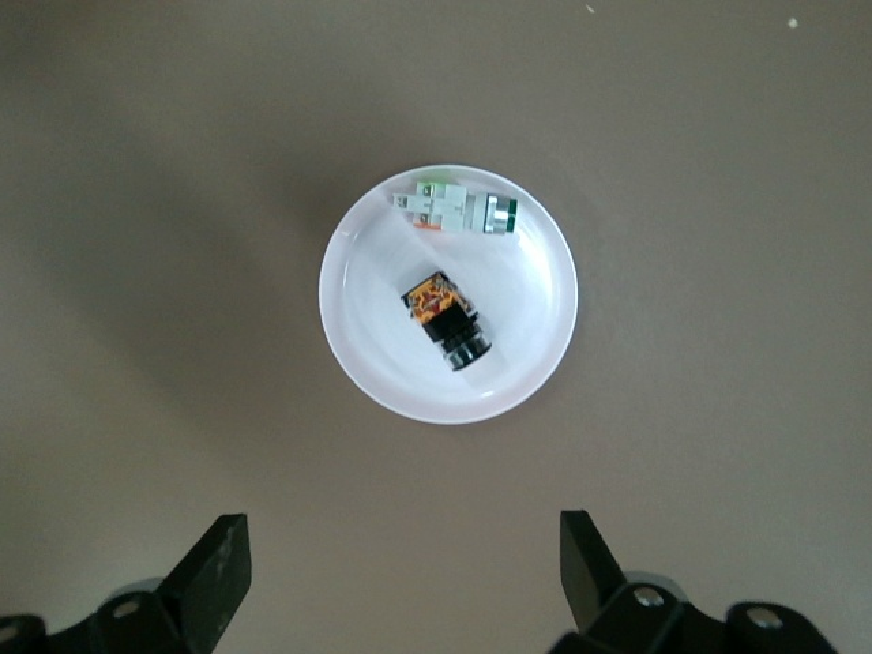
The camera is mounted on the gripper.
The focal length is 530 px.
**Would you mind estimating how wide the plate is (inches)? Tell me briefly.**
Best guess: 7.3 in.

